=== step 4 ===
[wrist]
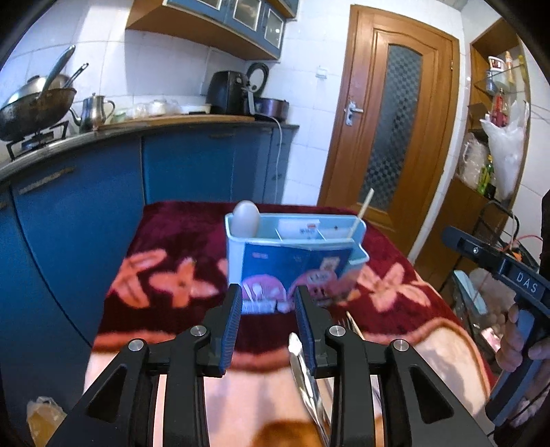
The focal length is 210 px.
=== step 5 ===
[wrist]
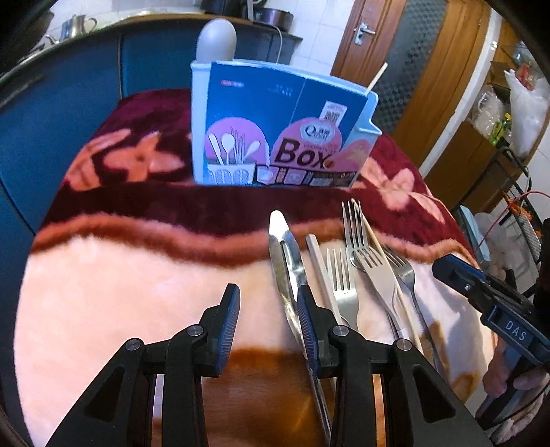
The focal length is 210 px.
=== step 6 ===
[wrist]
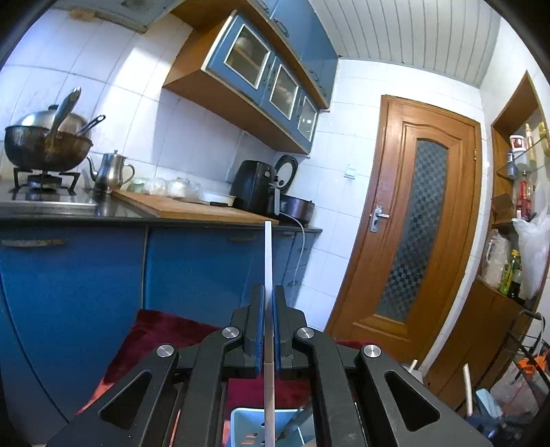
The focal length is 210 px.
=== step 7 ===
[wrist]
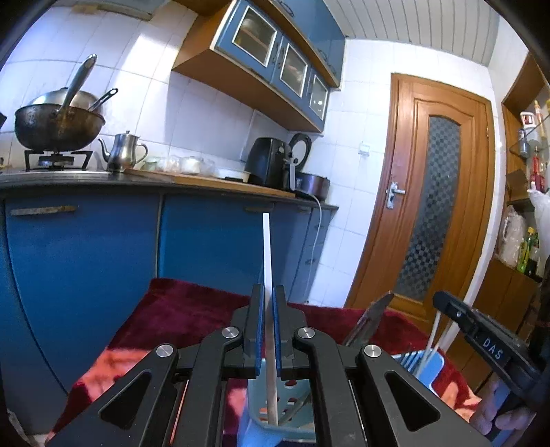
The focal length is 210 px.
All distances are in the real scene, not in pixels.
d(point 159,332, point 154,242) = 26.1 centimeters
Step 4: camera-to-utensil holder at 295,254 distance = 21.4 centimeters
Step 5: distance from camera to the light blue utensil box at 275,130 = 15.2 centimeters
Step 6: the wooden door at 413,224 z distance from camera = 117.5 centimeters
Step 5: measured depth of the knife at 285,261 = 15.1 centimeters
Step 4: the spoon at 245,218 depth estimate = 19.8 centimeters
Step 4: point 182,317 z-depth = 23.5 centimeters
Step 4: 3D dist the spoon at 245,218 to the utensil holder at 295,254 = 6.2 centimeters
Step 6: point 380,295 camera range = 127.3 centimeters
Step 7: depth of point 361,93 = 123.8 centimeters
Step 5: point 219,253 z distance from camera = 14.8 centimeters
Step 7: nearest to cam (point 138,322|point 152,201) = Point 138,322
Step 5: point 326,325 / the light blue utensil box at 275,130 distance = 14.1 centimeters
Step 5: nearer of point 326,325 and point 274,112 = Point 326,325
